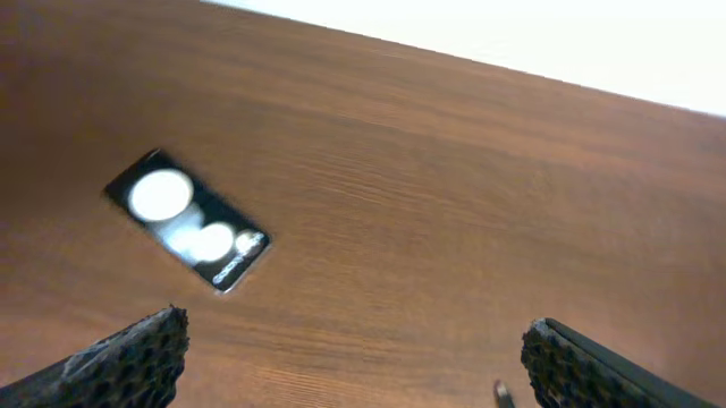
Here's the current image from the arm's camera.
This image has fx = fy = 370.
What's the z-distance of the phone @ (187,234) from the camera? It's roughly 13.8 in from the lens.
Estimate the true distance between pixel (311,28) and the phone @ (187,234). Around 12.8 in, point to point.
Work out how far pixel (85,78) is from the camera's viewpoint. The depth is 16.7 in.
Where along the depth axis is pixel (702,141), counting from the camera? Somewhere near 19.7 in.
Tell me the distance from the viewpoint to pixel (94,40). It's roughly 17.7 in from the lens.
